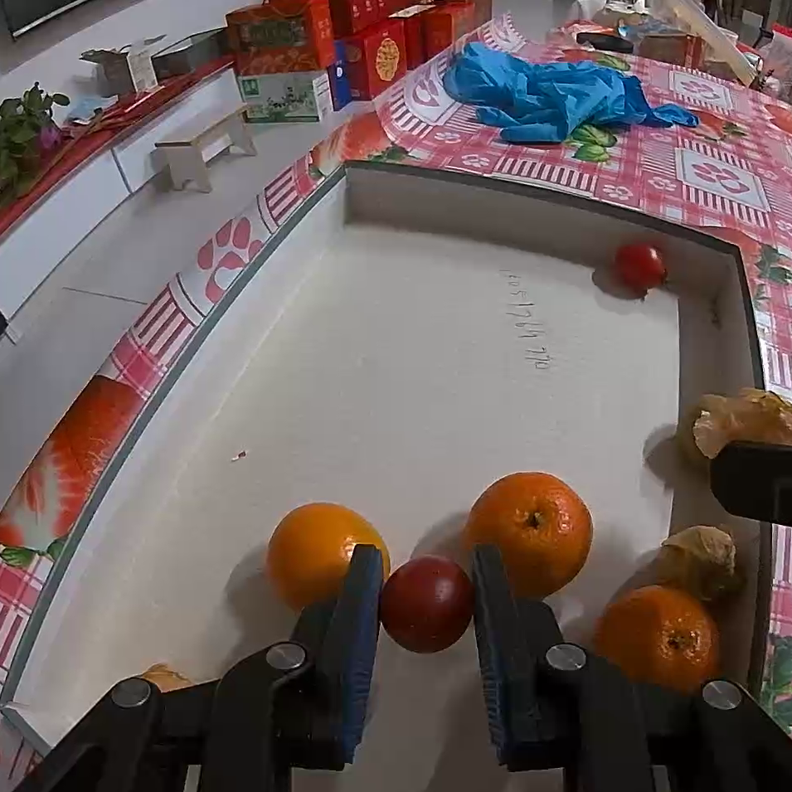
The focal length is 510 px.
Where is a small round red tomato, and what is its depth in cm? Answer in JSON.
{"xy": [640, 266], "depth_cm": 21.8}
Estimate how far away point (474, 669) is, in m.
0.143
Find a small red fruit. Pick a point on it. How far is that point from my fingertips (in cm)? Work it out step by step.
Where the fingertips would meet: at (426, 562), depth ≈ 13.1 cm
Small red fruit: at (429, 592), depth ≈ 10.8 cm
Ahead = object depth - fingertip depth = 10.8 - 13.1 = -2.3 cm
Right of the fingertips ≈ 0.1 cm
Down from the fingertips ≈ 0.1 cm
Total distance = √(ahead² + right² + down²) = √((-2.3)² + 0.1² + 0.1²) = 2.3 cm
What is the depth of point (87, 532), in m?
0.139
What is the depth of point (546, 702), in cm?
7.2
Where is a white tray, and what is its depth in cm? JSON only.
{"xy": [424, 337], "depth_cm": 21.6}
